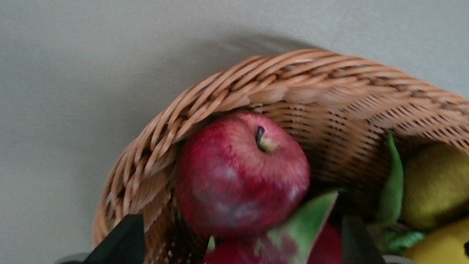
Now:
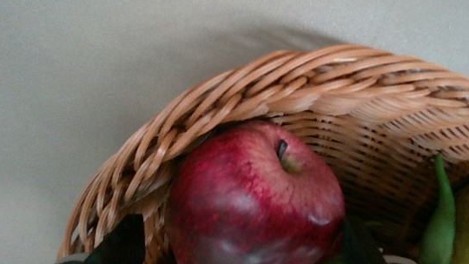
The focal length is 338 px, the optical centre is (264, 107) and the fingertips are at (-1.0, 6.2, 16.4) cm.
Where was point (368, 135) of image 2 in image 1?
[332, 119]
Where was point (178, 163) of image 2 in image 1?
[181, 146]
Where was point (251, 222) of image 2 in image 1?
[231, 188]
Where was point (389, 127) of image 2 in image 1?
[348, 111]
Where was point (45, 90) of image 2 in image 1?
[69, 94]
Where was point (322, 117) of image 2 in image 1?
[294, 106]
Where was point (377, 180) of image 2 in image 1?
[342, 155]
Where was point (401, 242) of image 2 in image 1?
[365, 206]
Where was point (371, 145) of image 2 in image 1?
[335, 126]
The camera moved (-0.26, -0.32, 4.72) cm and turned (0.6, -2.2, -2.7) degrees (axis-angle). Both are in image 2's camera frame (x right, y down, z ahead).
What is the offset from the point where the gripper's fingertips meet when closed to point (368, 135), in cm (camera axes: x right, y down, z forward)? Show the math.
Match in image 1: (332, 119)
Lens distortion: small
Without the rotation = (332, 119) rotated by (-0.6, 2.2, 2.7) degrees = (345, 126)
Shift in x = 345 - 368 = -23 px
Pixels from centre = 345 - 264 = 81 px
Depth = (focal length * move right - pixels from centre * move ahead) / shift = (338 * (-0.26) - 81 * 4.72) / (-23) = (-87.88 - 382.32) / (-23) = -470.2 / (-23) = 20.4 cm
Right of the camera = (x - centre x) * depth / focal length = (368 - 264) * 20.4 / 338 = 6.3 cm
Down from the camera = (y - centre y) * depth / focal length = (135 - 107) * 20.4 / 338 = 1.7 cm
From the fingertips = (right, down, depth) - fingertips = (6.3, 1.7, 20.4) - (-1.0, 6.2, 16.4) = (7.3, -4.5, 4.0) cm
Would the fingertips close on that exact spot? no
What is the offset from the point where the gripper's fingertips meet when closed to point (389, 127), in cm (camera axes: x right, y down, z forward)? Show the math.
Match in image 1: (348, 111)
Lens distortion: small
Without the rotation = (348, 111) rotated by (-0.6, 2.2, 2.7) degrees = (362, 119)
Shift in x = 362 - 389 = -27 px
Pixels from centre = 362 - 264 = 98 px
Depth = (focal length * move right - pixels from centre * move ahead) / shift = (338 * (-0.26) - 98 * 4.72) / (-27) = (-87.88 - 462.56) / (-27) = -550.44 / (-27) = 20.4 cm
Right of the camera = (x - centre x) * depth / focal length = (389 - 264) * 20.4 / 338 = 7.5 cm
Down from the camera = (y - centre y) * depth / focal length = (127 - 107) * 20.4 / 338 = 1.2 cm
From the fingertips = (right, down, depth) - fingertips = (7.5, 1.2, 20.4) - (-1.0, 6.2, 16.4) = (8.5, -5.0, 4.0) cm
Would the fingertips close on that exact spot? no
